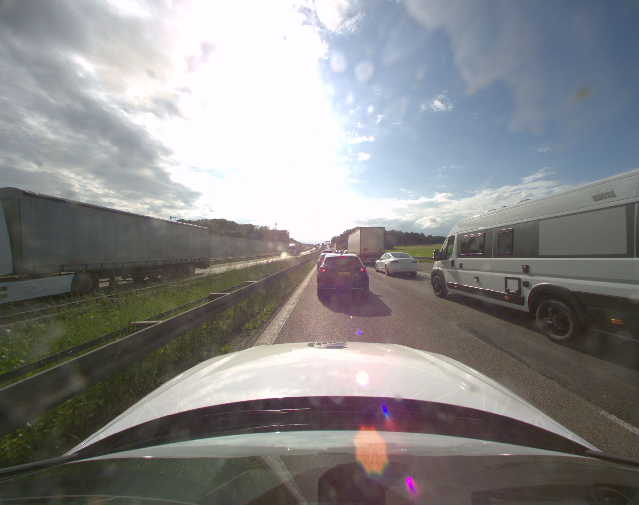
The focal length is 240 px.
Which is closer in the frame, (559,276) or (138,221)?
(559,276)

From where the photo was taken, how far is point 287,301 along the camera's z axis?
7.33 metres

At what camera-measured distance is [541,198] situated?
4202 mm

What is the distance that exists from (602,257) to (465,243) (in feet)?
10.5

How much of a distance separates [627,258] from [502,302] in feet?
7.72

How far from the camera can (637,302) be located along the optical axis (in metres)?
2.78

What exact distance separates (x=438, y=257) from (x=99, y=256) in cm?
1464

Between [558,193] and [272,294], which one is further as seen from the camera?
[272,294]

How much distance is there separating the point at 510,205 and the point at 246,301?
21.1 ft

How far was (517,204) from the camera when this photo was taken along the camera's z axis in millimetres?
4727

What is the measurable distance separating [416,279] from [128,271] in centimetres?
1590

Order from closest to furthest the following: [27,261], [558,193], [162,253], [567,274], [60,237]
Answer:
[567,274]
[558,193]
[27,261]
[60,237]
[162,253]

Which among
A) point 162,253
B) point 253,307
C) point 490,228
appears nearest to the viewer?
point 490,228

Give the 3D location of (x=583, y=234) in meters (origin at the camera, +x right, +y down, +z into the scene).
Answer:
(3.98, -0.25, 3.67)

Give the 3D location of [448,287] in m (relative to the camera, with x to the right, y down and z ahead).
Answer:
(3.77, 1.09, 7.25)

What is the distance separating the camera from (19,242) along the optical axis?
8.31 meters

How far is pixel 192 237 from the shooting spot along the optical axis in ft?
63.7

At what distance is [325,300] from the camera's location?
7576 millimetres

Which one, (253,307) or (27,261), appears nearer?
(253,307)

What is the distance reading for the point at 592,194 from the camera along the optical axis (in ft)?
11.1

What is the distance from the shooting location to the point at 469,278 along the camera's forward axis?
616cm

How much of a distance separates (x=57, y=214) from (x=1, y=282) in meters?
3.07

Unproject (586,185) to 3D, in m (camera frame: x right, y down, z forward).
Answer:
(3.83, -0.95, 3.49)
